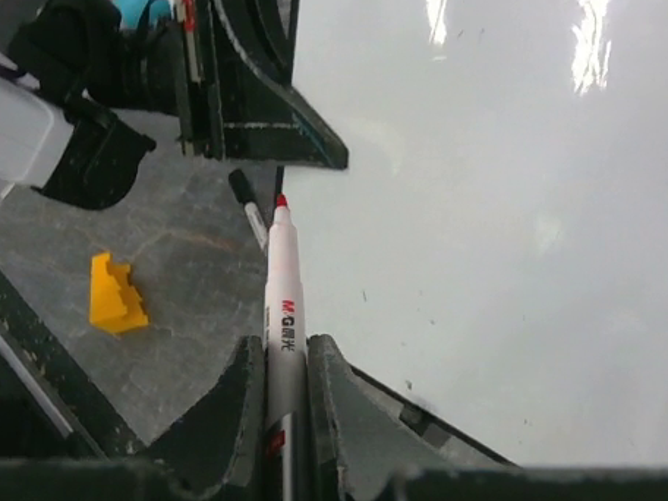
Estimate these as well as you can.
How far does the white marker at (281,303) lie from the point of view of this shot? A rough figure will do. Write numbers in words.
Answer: One hundred fifty-one millimetres.
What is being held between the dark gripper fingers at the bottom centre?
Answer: a red-tipped marker
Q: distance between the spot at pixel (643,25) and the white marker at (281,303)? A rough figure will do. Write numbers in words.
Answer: Two hundred millimetres.
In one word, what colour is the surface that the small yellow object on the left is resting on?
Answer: grey
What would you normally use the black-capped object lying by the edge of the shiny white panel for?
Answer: writing or drawing
